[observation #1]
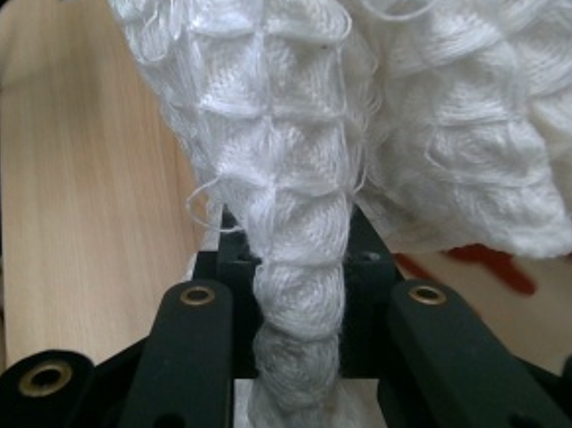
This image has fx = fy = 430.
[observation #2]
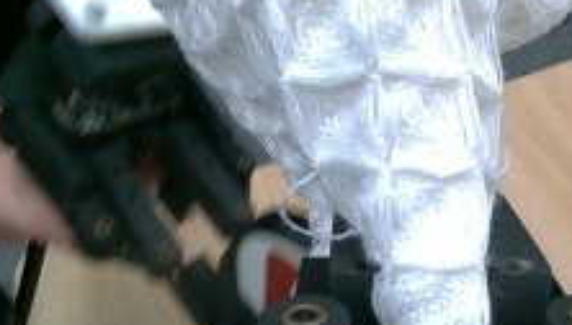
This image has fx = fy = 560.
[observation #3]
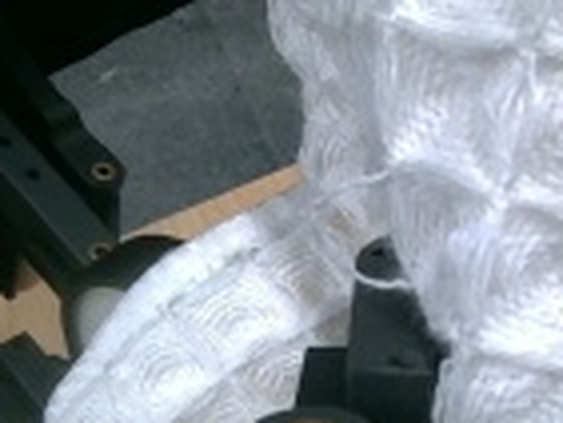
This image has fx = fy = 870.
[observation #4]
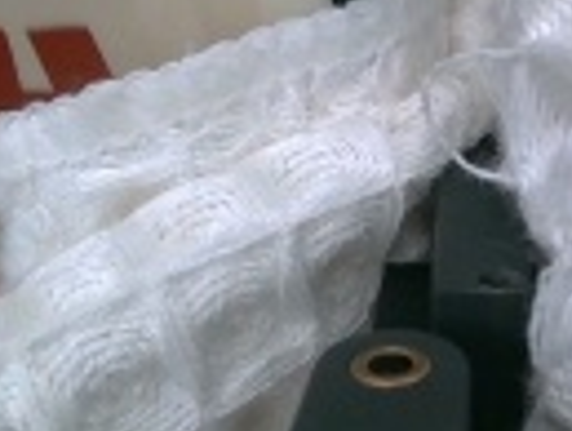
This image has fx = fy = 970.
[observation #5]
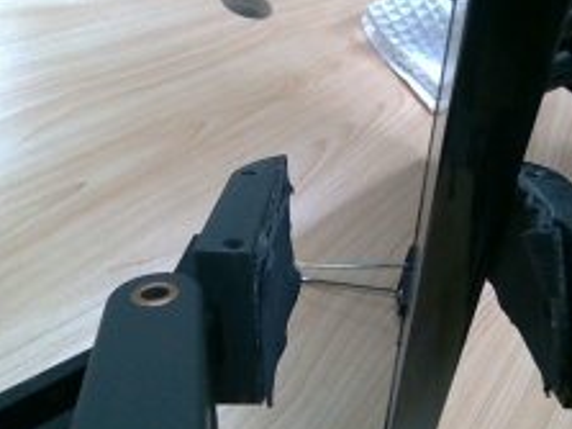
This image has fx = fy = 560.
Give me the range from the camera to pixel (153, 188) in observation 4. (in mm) 104
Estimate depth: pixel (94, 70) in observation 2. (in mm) 193
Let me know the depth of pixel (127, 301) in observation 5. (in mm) 73
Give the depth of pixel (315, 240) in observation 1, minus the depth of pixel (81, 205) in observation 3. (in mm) -125
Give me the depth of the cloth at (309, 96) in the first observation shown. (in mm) 72
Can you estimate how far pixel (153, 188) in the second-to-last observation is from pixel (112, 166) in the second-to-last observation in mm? 6
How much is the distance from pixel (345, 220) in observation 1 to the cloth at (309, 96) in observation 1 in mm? 23
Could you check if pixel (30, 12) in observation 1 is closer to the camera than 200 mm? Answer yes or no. No
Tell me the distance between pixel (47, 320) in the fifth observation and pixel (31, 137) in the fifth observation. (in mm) 125
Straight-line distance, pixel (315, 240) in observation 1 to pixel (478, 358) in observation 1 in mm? 30
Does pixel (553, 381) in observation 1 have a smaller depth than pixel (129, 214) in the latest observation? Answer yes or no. Yes
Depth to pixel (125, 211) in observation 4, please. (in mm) 103
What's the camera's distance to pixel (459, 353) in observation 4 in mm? 74
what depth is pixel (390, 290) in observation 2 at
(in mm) 75
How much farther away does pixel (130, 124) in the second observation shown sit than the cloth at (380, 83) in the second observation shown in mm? 147
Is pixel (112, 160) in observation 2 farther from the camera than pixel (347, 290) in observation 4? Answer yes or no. Yes
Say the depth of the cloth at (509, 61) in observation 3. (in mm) 72
